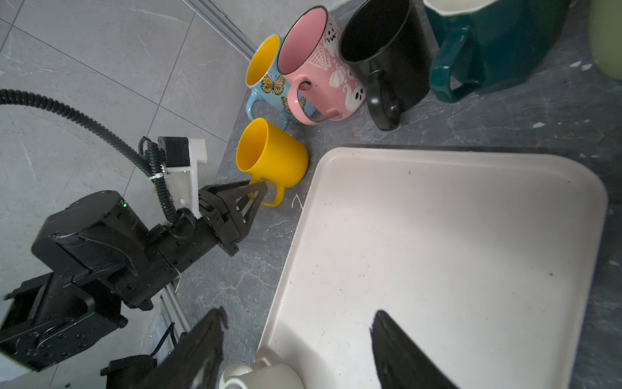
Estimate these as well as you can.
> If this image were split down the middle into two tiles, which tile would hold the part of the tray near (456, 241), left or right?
right
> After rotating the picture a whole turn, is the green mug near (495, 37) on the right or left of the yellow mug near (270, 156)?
right
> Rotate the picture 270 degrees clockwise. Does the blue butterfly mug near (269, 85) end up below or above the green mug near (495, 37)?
below
